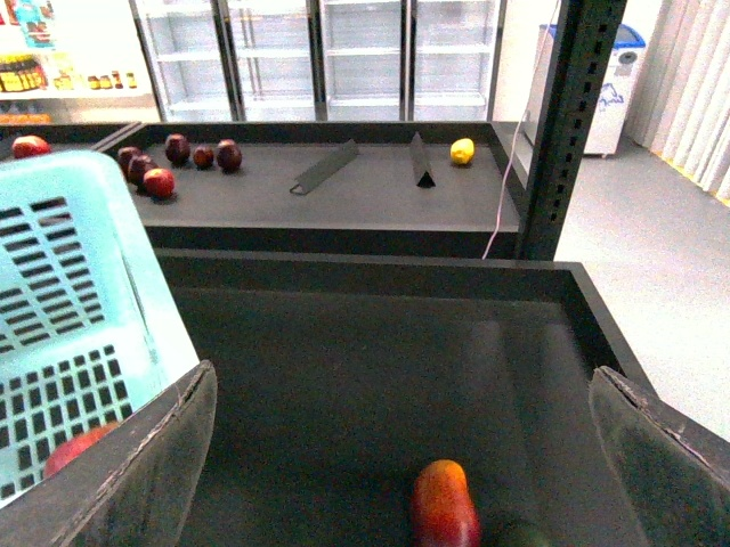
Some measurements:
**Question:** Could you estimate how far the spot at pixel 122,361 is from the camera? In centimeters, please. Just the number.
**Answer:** 41.9

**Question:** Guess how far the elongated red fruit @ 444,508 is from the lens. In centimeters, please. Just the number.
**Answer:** 44.7

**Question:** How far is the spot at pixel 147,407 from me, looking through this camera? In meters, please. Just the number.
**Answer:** 0.081

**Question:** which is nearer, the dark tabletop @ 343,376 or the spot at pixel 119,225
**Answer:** spot at pixel 119,225

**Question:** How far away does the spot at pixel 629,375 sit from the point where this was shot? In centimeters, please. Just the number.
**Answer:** 57.5

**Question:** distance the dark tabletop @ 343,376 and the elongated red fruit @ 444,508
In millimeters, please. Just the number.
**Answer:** 246

